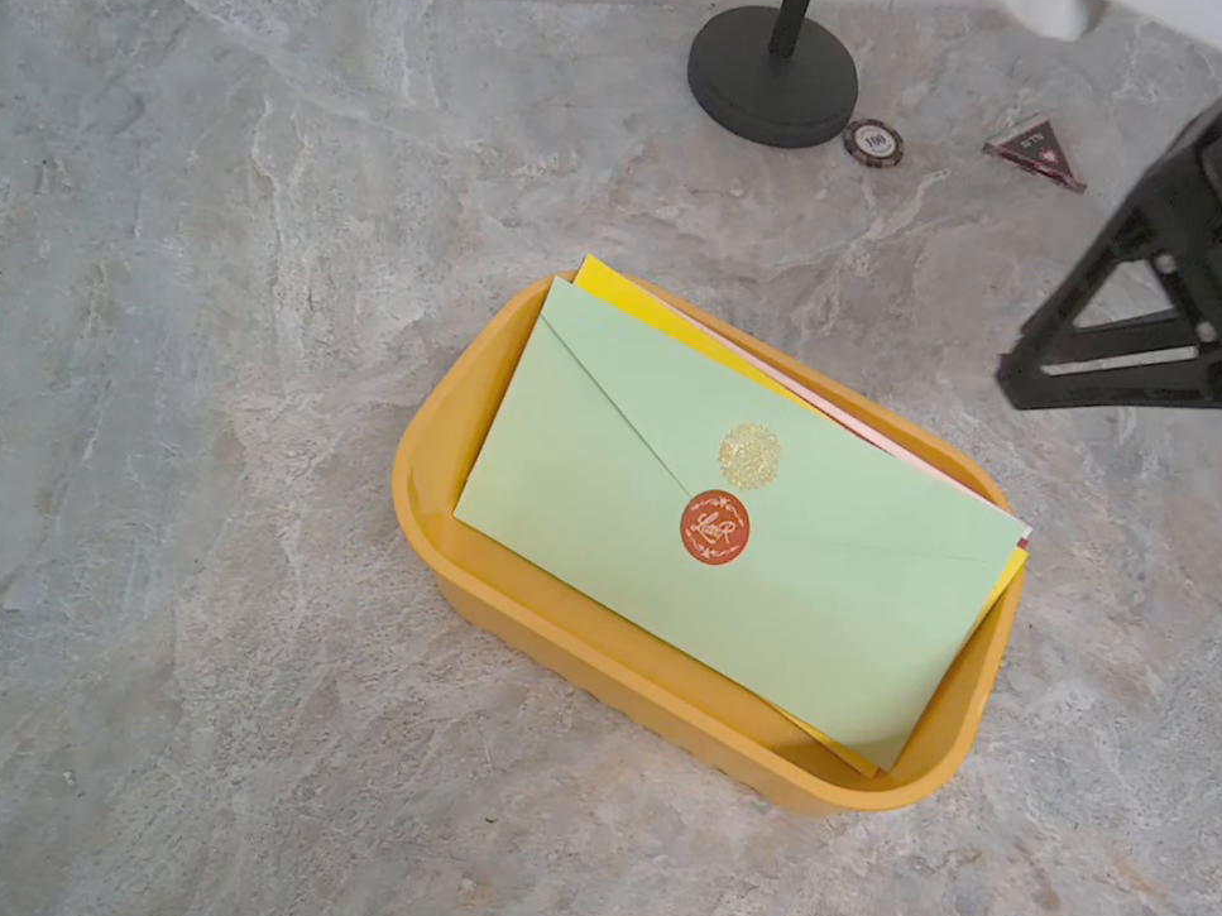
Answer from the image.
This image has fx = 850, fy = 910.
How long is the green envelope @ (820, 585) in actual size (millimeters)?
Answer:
It measures roughly 211 mm.
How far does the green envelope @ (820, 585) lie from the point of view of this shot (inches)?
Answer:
About 13.7 in from the camera.
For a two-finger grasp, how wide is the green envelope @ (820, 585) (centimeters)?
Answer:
About 10.8 cm.
